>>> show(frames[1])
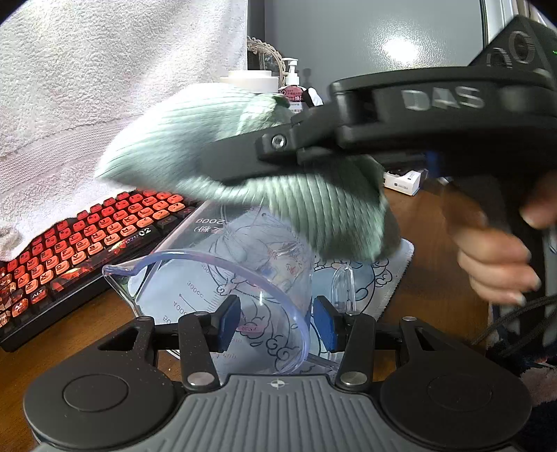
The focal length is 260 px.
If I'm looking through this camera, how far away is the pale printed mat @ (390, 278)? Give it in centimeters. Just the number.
19.5
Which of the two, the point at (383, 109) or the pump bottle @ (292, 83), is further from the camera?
pump bottle @ (292, 83)
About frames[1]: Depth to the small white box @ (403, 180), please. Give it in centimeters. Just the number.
33.3
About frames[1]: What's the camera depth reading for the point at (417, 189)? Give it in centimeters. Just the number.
35.1
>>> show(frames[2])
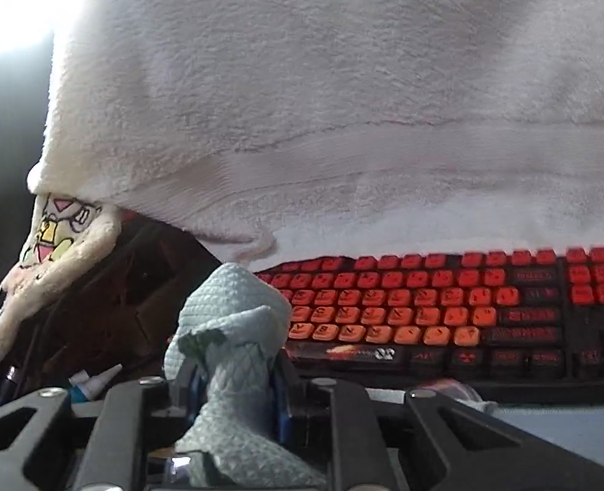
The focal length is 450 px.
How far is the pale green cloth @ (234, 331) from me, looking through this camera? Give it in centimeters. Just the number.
11.6
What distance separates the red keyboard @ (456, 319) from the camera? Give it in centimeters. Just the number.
26.4
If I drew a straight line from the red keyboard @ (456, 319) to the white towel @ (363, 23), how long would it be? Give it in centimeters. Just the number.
20.3
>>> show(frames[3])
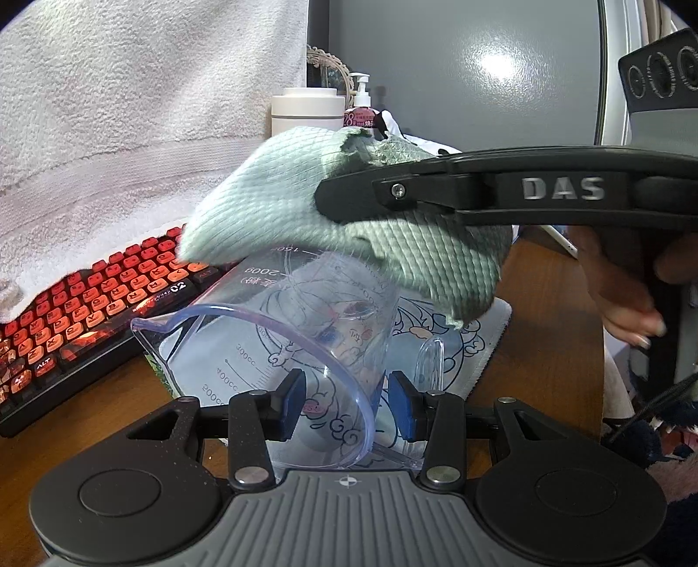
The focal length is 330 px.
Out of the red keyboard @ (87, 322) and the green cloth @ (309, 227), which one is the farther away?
red keyboard
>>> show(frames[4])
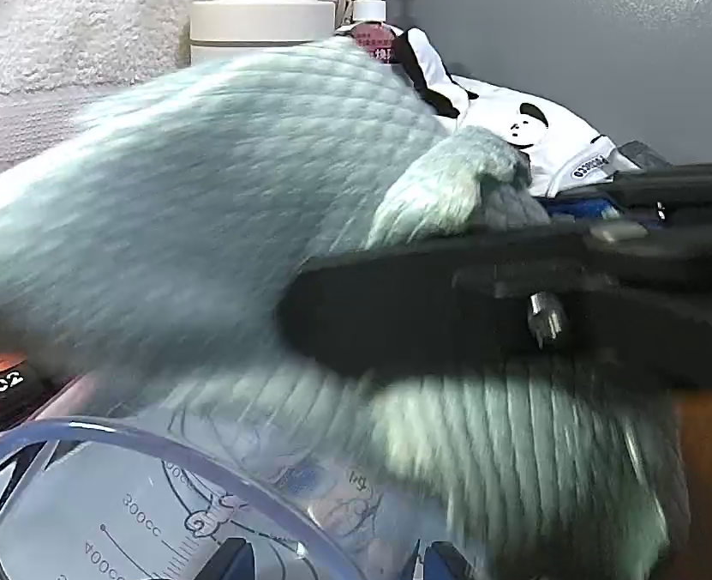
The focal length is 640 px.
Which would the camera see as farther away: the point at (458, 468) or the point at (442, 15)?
point at (442, 15)
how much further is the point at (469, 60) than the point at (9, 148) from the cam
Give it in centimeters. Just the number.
19.6
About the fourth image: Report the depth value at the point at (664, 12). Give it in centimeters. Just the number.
40.6
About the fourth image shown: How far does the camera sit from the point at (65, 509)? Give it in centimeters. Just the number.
12.4
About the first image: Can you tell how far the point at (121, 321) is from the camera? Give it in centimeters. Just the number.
15.2
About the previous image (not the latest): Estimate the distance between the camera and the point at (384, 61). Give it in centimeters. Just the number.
42.6
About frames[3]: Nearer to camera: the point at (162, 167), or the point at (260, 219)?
point at (260, 219)
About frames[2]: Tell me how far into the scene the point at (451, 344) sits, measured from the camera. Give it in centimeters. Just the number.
25.0
